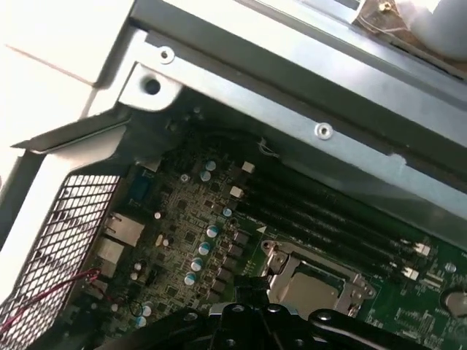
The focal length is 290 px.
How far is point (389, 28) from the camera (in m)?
0.25
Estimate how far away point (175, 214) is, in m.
0.23
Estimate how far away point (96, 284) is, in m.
0.22
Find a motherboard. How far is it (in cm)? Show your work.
Pixel: (221, 211)
Edges: (101, 236), (449, 244)
Size in the image = √((449 − 101)² + (244 − 236)²) = 348 px
True size ≈ 27.6 cm
Distance from the camera = focal length × true size ÷ size in the image = 290 × 27.6 ÷ 348 = 23.0 cm
